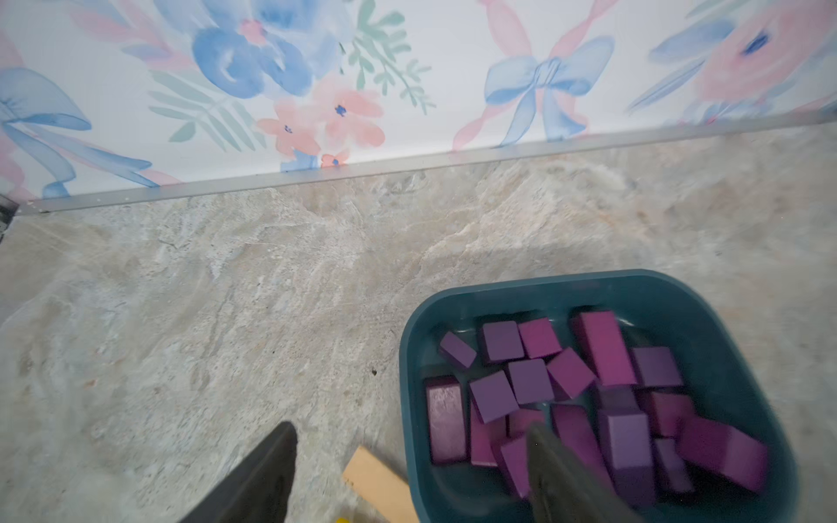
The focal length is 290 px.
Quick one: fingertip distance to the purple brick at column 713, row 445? 0.230 metres
